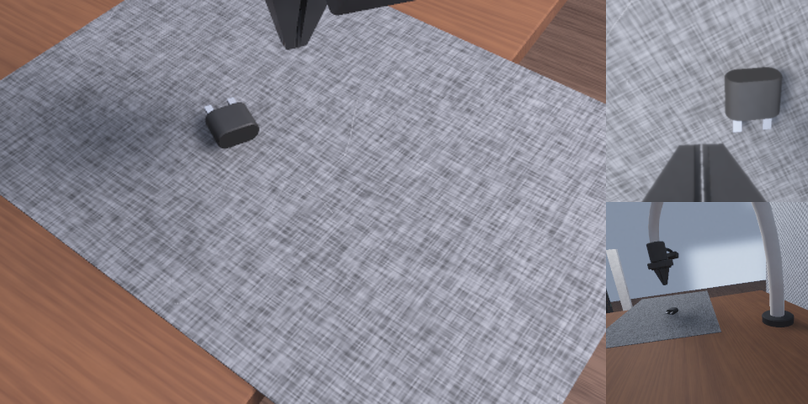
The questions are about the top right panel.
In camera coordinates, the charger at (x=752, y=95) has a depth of 238 mm.
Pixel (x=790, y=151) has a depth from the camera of 297 mm.
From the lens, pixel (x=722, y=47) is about 240 mm away.
